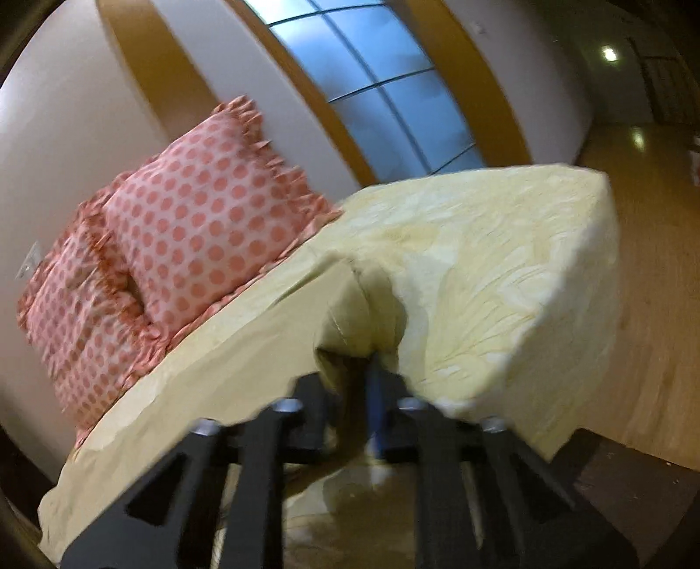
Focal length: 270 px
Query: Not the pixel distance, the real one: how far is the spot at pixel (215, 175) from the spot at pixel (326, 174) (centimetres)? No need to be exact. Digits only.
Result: 32
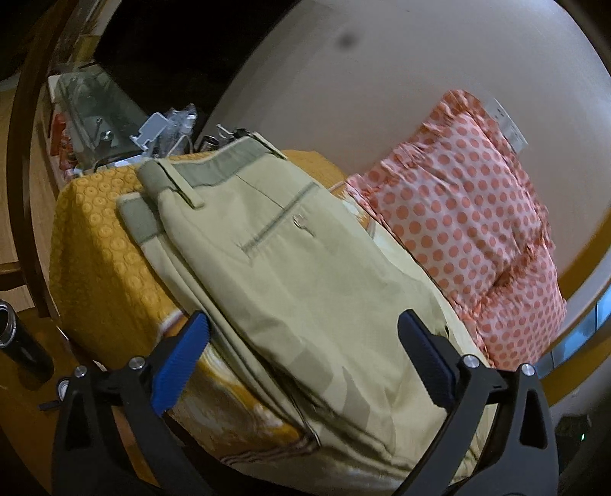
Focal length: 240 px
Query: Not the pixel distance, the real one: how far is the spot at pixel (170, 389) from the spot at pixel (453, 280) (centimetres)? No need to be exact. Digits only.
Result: 58
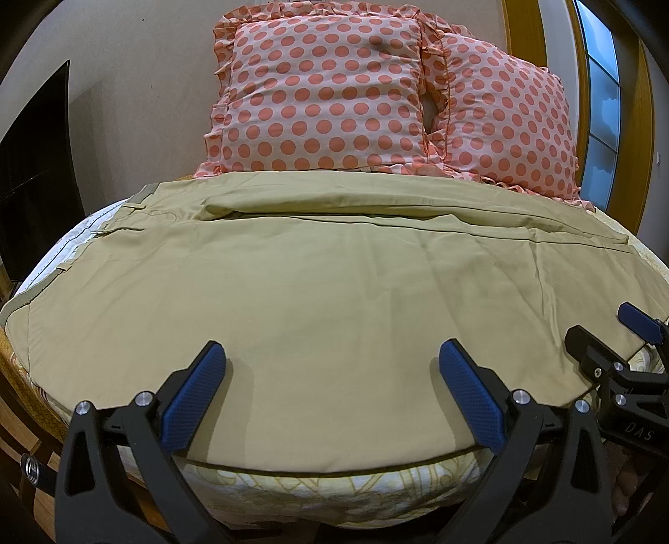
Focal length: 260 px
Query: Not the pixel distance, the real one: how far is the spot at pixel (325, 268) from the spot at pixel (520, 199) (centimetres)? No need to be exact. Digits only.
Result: 38
